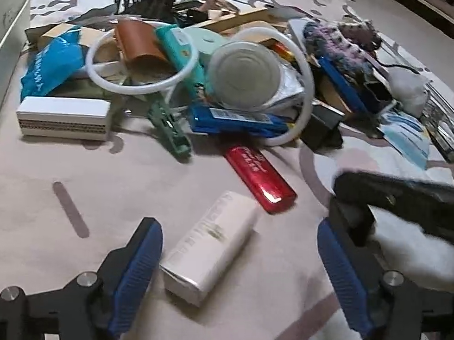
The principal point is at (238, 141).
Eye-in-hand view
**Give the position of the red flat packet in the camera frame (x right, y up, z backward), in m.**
0.015, -0.014, -0.170

